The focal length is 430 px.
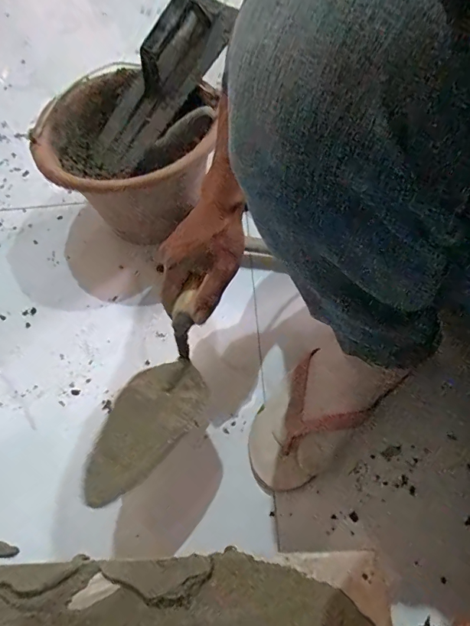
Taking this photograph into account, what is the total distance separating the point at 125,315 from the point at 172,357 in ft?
0.305

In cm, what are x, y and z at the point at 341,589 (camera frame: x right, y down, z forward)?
(6.9, 18.1, 27.9)

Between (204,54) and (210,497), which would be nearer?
(210,497)

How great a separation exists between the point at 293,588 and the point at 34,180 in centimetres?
76.3

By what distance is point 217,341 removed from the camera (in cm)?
56.8

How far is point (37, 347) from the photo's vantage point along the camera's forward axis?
0.575 metres

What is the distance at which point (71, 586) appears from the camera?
33.1cm

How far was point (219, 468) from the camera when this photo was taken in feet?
1.570

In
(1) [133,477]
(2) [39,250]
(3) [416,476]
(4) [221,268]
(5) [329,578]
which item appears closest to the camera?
(5) [329,578]

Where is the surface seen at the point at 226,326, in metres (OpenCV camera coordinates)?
(-0.011, 0.018, 0.578)

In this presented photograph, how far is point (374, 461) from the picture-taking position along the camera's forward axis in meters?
0.473

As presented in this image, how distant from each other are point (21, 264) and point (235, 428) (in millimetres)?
423

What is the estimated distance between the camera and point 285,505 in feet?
1.474

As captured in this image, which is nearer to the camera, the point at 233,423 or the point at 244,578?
the point at 244,578

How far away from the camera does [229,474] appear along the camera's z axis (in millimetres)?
475

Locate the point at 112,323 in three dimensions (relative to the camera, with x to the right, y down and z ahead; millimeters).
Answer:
(-169, 14, 591)

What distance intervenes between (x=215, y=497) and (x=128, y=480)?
0.139 metres

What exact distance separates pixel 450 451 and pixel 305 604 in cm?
26.6

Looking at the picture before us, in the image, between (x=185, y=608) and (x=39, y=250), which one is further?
(x=39, y=250)

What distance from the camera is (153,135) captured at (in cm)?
62.9

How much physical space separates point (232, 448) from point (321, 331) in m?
0.185

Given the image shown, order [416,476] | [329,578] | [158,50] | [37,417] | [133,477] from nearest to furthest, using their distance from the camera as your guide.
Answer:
[329,578]
[133,477]
[416,476]
[37,417]
[158,50]

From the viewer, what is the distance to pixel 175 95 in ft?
2.037
